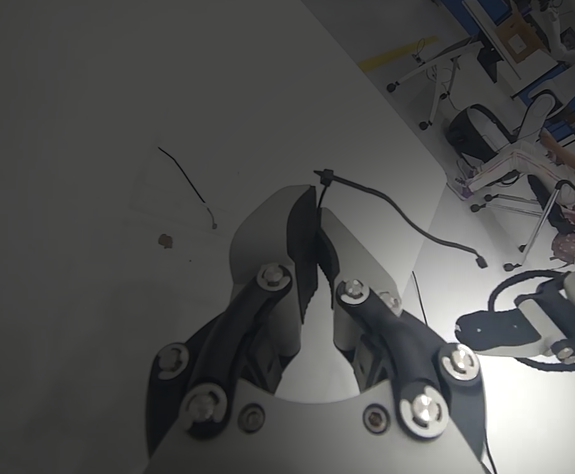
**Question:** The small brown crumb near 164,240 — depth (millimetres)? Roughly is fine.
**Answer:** 271 mm.

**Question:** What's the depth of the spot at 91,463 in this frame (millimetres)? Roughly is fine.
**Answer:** 194 mm.

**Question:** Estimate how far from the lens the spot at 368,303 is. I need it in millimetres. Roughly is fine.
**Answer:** 83 mm.

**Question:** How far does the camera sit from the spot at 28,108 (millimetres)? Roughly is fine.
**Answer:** 250 mm.

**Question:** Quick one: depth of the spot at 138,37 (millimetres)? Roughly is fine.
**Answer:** 337 mm.

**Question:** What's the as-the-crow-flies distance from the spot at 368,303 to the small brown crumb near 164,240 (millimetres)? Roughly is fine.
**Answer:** 229 mm.

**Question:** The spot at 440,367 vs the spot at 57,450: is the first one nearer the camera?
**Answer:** Yes.

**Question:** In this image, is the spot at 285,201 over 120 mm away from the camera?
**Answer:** No.

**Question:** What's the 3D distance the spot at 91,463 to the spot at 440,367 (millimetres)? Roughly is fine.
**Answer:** 227 mm.

